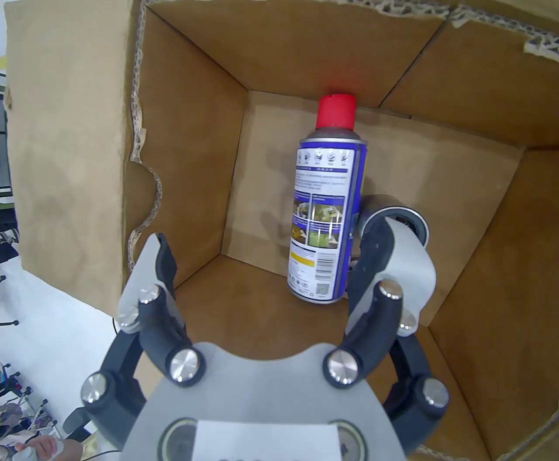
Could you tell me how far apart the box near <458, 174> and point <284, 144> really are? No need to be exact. About 0.18 meters.
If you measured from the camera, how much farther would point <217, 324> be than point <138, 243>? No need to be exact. Depth difference is 0.04 meters.
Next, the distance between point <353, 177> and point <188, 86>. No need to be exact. Somewhere around 0.14 meters.
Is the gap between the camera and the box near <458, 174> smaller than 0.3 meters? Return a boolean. True
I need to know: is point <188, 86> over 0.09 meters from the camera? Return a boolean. True
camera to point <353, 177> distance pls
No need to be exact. I'd estimate 0.17 meters.
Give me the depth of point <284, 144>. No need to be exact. Close to 0.23 meters.
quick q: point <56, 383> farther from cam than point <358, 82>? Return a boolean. True
